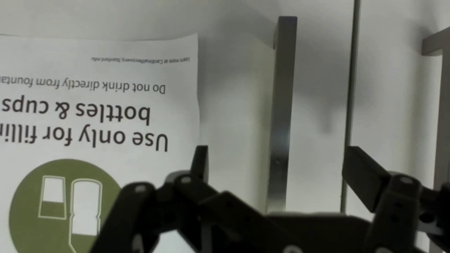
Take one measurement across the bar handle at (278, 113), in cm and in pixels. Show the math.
Physical span ≈ 1.3 cm
Opposite edges: (271, 113), (291, 114)
Span in the image = √((291 − 271)² + (114 − 113)²) = 20 px
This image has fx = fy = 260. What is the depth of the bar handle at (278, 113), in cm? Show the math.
Depth = focal length × physical span ÷ span in the image = 260 × 1.3 ÷ 20 = 16.9 cm
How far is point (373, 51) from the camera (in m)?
0.19
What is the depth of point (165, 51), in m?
0.20
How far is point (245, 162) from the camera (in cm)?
19.6
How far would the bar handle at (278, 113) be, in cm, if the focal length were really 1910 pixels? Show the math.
Depth = focal length × physical span ÷ span in the image = 1910 × 1.3 ÷ 20 = 124.2 cm
